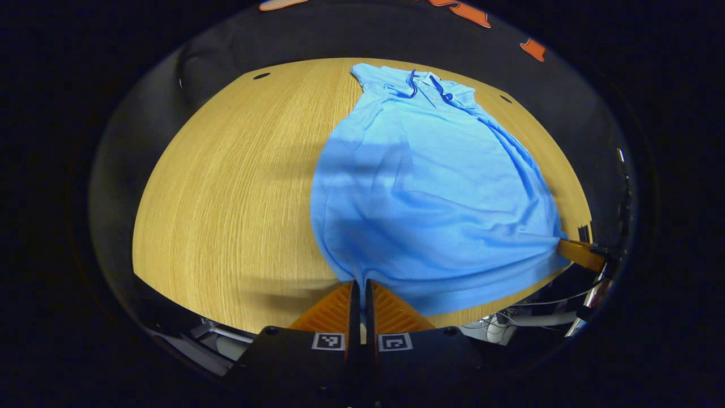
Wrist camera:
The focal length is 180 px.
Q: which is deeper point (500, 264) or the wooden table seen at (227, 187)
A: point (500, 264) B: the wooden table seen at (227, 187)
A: B: the wooden table seen at (227, 187)
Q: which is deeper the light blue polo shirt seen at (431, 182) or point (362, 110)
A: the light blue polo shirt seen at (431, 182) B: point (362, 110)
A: B: point (362, 110)
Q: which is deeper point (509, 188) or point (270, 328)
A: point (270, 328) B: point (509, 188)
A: B: point (509, 188)
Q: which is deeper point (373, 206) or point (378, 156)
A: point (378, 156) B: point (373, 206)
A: A: point (378, 156)
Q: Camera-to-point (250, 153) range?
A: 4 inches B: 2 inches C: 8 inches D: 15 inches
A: C: 8 inches
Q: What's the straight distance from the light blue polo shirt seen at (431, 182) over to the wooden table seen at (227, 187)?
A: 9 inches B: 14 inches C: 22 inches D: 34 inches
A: A: 9 inches
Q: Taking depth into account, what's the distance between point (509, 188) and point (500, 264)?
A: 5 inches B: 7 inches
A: A: 5 inches
